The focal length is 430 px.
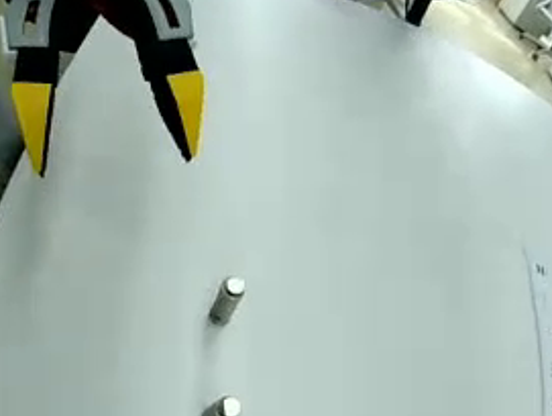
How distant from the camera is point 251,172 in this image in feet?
1.320

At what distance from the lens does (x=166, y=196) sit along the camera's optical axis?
0.360 meters

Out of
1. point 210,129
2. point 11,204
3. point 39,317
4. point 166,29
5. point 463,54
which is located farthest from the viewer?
point 463,54

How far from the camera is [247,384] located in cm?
29.1

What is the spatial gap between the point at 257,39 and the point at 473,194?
0.322 meters

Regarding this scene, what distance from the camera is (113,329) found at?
0.283 m

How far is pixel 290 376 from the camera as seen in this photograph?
30.4cm

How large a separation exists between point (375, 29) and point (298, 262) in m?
0.487

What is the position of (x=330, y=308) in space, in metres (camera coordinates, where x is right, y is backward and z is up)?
(0.046, -0.347, -0.080)

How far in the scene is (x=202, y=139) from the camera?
410 mm

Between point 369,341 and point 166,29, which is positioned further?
point 369,341

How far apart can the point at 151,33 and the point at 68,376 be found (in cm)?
22.9

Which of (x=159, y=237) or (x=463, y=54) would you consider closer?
(x=159, y=237)

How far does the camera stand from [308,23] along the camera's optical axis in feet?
1.997

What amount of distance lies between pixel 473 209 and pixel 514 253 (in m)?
0.074

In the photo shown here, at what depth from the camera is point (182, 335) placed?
296 mm

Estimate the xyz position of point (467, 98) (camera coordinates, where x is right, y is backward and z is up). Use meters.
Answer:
(0.314, -0.639, 0.189)

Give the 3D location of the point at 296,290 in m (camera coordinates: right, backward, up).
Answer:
(0.017, -0.346, -0.065)

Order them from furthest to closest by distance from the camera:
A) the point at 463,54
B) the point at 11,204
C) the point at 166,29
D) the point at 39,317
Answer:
the point at 463,54, the point at 11,204, the point at 39,317, the point at 166,29

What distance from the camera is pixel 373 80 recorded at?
0.565m

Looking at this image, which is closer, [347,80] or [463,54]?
[347,80]

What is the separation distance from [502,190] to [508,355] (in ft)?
0.753

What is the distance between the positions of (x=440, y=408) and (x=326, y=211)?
0.202 meters
